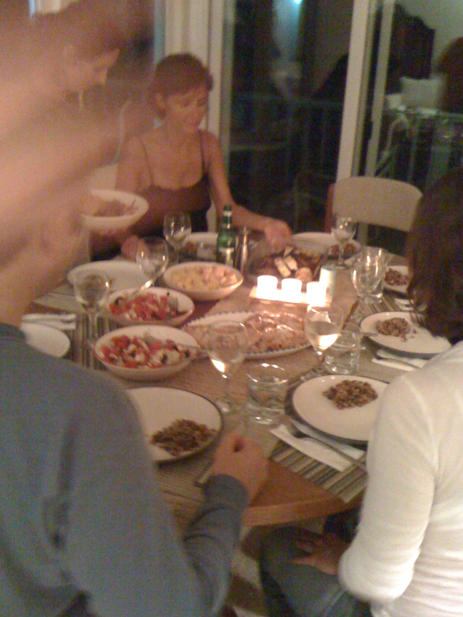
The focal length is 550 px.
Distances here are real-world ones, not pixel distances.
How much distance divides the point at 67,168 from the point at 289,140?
3361 mm

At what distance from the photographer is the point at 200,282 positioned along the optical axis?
163cm

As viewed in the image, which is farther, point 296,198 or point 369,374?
point 296,198

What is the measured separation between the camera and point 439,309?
88 cm

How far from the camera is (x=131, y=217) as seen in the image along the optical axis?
1.60 metres

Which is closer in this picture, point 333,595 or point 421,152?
point 333,595

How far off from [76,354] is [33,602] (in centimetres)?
72

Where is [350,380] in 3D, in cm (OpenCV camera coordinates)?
(25, 15, 115)

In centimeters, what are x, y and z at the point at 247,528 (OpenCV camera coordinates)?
(5, 71, 177)

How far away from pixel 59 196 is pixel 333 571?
83cm

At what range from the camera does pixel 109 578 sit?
0.55 m

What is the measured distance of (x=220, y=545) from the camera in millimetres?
715

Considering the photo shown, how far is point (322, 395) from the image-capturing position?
43.6 inches

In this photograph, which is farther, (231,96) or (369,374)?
(231,96)

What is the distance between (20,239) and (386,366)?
92 cm

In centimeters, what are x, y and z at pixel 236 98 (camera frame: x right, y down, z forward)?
(4, -142, 373)

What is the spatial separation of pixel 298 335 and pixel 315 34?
269 centimetres

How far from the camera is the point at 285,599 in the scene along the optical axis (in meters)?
1.02

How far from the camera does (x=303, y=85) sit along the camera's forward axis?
11.6 ft

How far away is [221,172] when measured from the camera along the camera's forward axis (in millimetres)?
2656

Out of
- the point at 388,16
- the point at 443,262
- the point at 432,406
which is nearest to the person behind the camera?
the point at 432,406

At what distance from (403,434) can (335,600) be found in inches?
16.6

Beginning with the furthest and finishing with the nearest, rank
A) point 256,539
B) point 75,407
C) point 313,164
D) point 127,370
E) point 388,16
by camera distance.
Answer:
1. point 313,164
2. point 388,16
3. point 256,539
4. point 127,370
5. point 75,407
